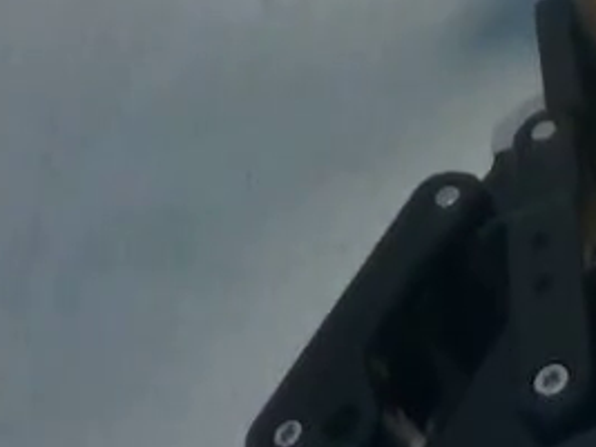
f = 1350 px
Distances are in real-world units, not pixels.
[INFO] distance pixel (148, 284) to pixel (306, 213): 4.3 cm
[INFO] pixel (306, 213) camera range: 30.7 cm
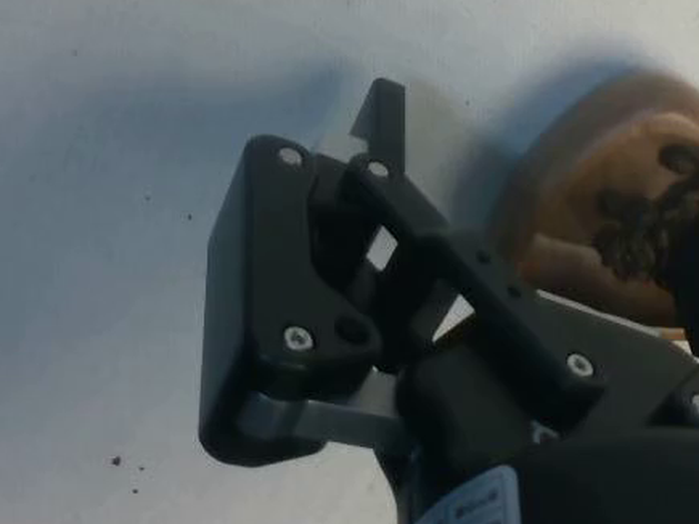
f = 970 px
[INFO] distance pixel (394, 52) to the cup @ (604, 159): 6.1 cm
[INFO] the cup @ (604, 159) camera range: 25.0 cm
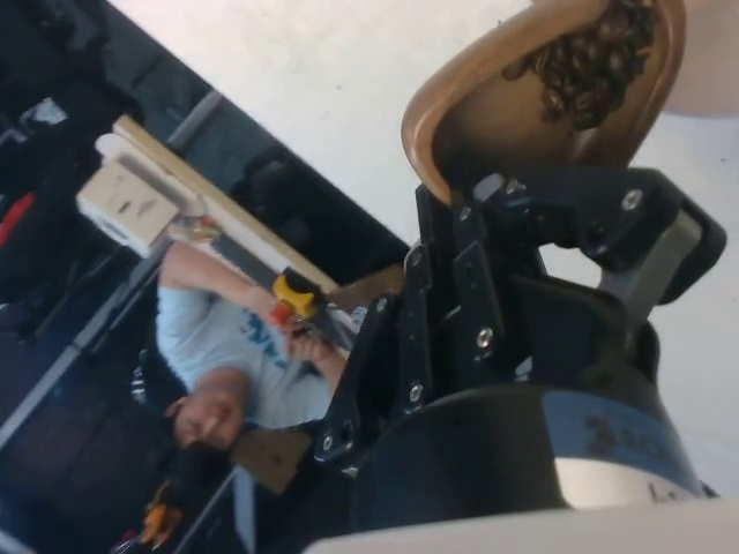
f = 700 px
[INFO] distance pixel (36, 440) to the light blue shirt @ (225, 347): 275.4 cm
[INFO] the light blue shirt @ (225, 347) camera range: 187.7 cm
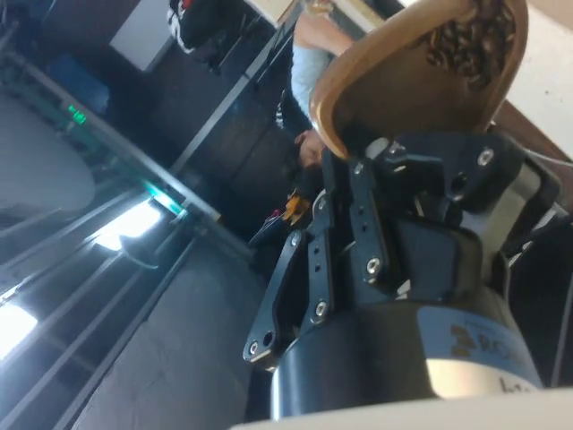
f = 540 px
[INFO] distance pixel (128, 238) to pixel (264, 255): 147.0 cm
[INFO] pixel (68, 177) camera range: 358.5 cm
